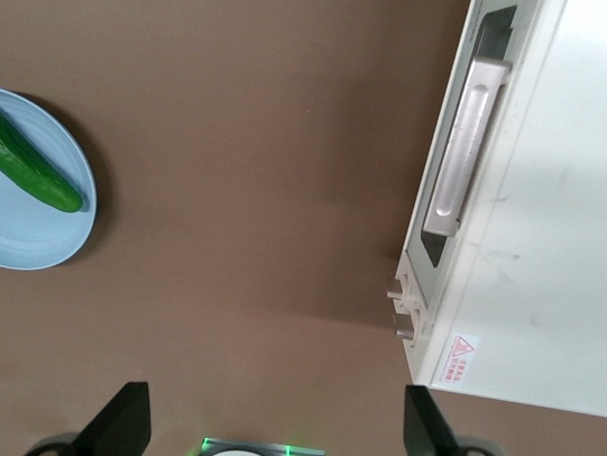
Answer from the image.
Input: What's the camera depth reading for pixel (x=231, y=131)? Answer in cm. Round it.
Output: 51 centimeters
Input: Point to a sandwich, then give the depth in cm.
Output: Not in the image
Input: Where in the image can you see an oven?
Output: (x=554, y=191)
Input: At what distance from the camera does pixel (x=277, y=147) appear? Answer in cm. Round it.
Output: 52 centimeters
